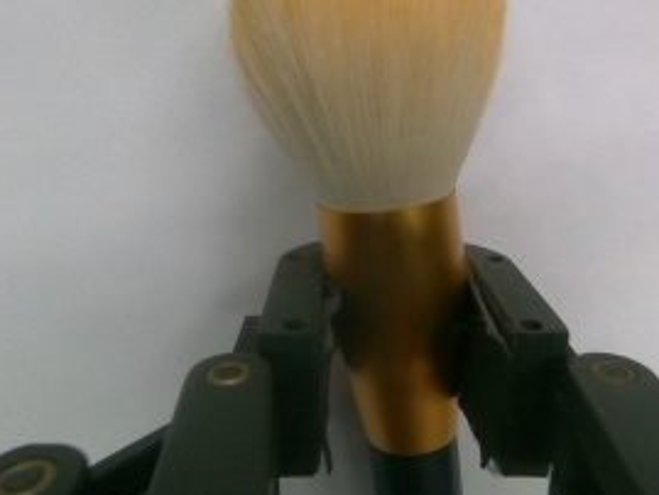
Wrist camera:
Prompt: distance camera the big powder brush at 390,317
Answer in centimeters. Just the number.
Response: 8.7

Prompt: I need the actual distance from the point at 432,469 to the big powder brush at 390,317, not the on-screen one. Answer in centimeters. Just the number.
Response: 3.0

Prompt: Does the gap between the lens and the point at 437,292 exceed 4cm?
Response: yes

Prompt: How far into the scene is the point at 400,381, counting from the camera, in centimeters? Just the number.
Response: 8.9

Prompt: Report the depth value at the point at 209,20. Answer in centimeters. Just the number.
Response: 12.1

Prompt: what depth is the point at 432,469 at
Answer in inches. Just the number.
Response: 3.7

